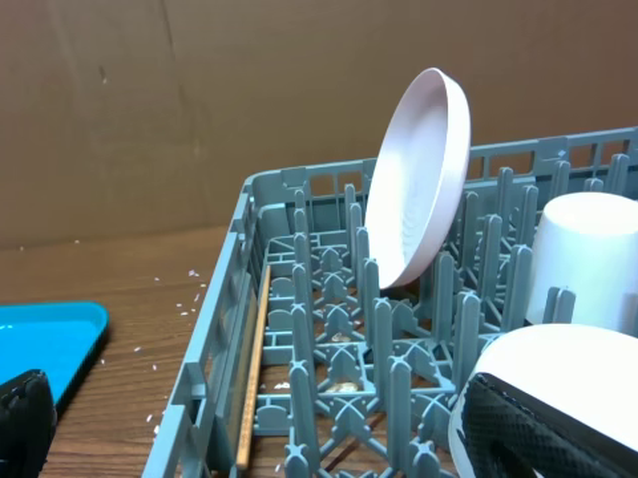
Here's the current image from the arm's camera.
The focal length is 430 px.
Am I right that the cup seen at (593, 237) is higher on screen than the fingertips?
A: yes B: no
A
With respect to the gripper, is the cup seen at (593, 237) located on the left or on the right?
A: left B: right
B
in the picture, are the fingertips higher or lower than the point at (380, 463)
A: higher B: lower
A
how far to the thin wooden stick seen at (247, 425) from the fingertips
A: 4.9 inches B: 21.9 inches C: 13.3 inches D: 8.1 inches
D
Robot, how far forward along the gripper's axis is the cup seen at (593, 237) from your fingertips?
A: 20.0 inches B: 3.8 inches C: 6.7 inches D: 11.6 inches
C
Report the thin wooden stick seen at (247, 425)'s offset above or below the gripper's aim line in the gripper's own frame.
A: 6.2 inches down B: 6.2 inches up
A
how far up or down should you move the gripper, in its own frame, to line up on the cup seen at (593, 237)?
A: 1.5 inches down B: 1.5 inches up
A
